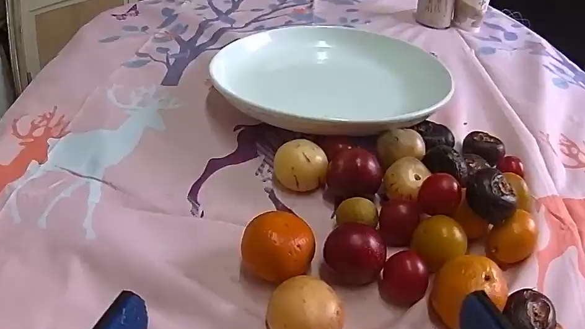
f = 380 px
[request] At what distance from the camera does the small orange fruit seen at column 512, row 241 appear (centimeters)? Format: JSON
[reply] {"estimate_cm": 23.2}
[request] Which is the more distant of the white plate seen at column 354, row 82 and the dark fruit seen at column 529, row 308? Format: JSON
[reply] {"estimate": "white plate"}
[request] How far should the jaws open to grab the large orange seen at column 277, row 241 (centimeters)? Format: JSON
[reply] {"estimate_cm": 4.3}
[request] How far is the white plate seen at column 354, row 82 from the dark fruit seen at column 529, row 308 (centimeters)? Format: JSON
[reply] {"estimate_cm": 30.5}
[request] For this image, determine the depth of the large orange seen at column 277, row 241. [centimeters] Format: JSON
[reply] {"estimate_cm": 21.8}
